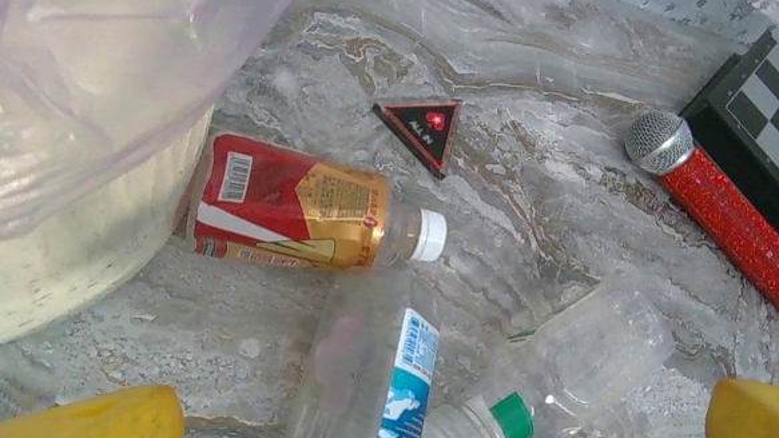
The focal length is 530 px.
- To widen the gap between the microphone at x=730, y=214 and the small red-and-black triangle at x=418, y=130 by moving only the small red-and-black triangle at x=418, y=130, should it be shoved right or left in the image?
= left
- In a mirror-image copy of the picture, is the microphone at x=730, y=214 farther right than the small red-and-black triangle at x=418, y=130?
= no
